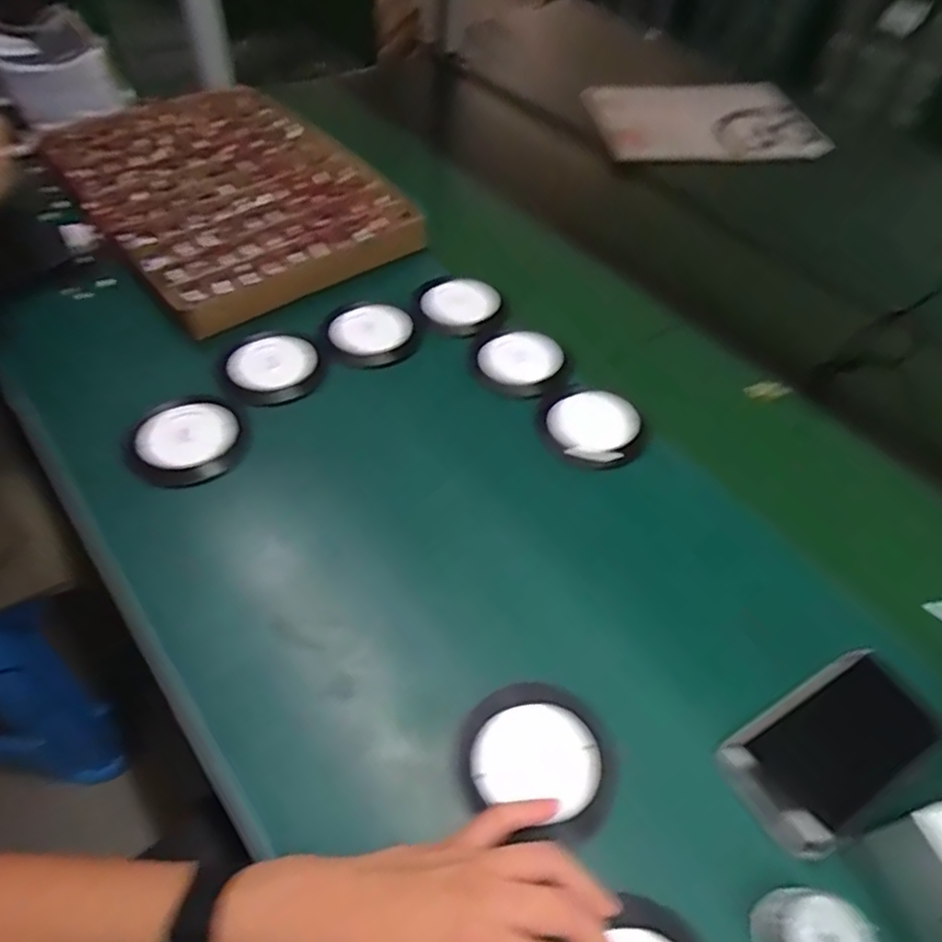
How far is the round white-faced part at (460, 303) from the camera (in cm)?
69.1
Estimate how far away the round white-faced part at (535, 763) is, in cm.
41.0
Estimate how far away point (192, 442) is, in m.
0.546
